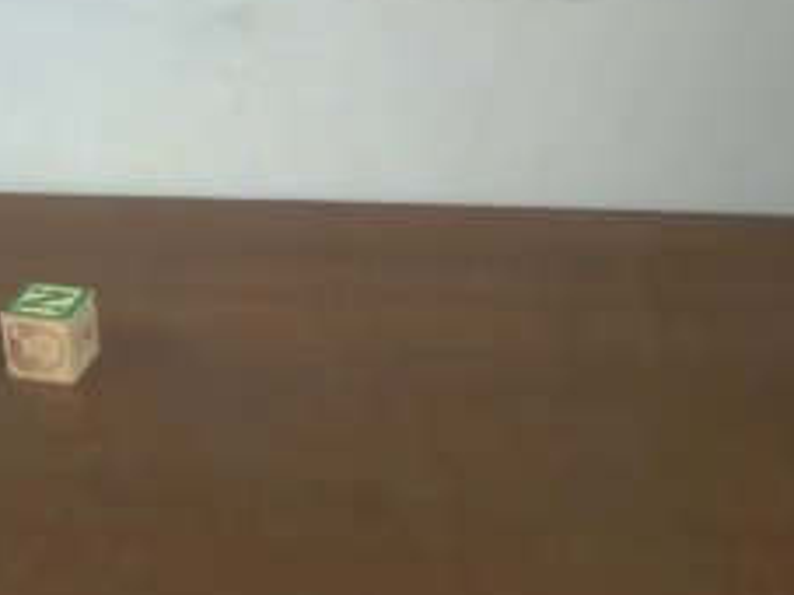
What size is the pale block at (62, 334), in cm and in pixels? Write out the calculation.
Real span ≈ 4.0 cm
Endpoints: (1, 334), (99, 334)
Apparent span = 99 - 1 = 98 px
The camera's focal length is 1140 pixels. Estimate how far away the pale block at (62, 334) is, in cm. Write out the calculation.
Depth = focal length · real span / apparent span = 1140 · 4.0 / 98 = 46.5 cm
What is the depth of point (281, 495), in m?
0.404
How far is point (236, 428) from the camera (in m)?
0.439
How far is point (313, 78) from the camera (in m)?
0.599
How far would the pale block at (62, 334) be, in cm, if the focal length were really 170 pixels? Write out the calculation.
Depth = focal length · real span / apparent span = 170 · 4.0 / 98 = 6.9 cm
